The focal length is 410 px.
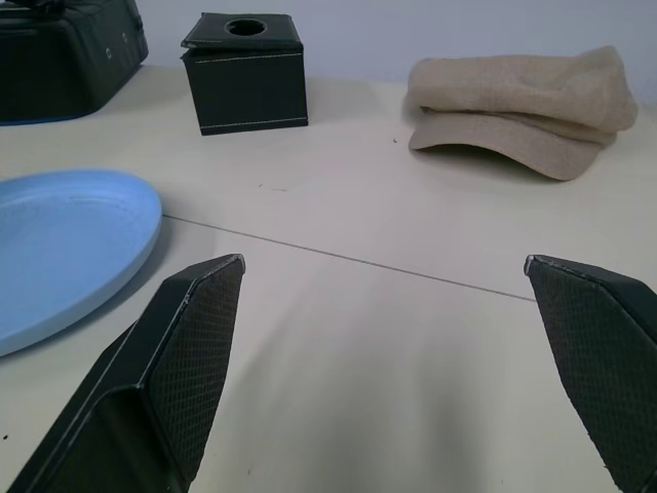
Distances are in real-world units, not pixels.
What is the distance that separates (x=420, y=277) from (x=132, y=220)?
20.7cm

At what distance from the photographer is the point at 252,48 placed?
393mm

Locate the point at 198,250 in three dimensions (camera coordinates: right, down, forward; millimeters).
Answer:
(-88, 3, 284)

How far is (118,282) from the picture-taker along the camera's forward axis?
0.225 metres

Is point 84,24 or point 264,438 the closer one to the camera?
point 264,438

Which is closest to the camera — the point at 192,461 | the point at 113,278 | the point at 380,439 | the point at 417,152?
the point at 192,461

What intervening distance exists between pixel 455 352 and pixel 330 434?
77 millimetres

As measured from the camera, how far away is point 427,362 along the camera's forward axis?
20.3cm

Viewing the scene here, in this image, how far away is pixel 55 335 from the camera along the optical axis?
220 mm

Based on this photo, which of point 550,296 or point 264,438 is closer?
point 550,296

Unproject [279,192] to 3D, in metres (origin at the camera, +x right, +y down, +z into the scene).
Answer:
(-0.038, -0.046, 0.349)

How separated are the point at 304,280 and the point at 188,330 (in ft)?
0.614

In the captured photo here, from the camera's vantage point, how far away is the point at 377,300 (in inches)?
9.47

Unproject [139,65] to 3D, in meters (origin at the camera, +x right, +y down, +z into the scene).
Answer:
(-0.283, -0.278, 0.614)

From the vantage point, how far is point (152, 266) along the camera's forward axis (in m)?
0.270

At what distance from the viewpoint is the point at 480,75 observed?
395 mm

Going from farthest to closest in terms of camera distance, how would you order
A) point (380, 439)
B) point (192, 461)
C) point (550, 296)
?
point (380, 439), point (550, 296), point (192, 461)

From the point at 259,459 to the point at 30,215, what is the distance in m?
0.271

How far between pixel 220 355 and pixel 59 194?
1.014ft

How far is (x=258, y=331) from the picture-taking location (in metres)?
0.223

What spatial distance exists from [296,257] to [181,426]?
0.211 meters

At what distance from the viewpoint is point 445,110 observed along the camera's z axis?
1.238 ft

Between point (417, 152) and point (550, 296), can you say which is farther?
point (417, 152)
